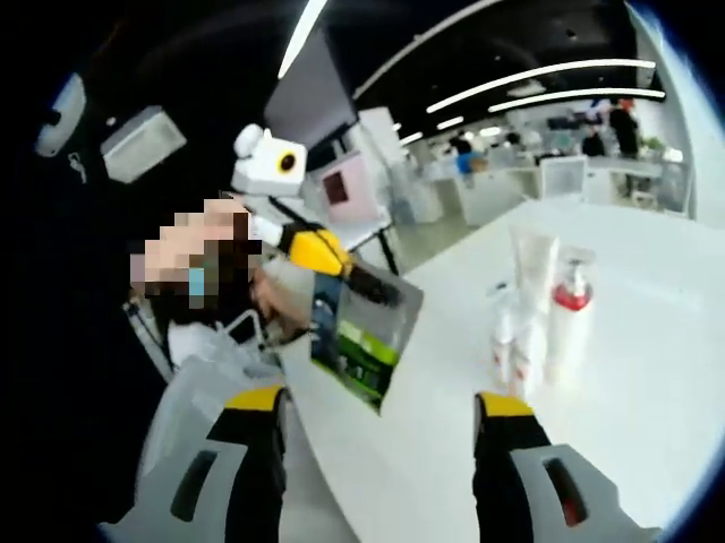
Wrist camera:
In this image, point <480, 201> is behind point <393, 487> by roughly 2396 mm.
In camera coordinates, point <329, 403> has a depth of 341 mm.
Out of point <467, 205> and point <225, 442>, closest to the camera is point <225, 442>.
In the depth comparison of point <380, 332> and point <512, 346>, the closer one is point <380, 332>.
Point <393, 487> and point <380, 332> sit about 184 mm from each other.
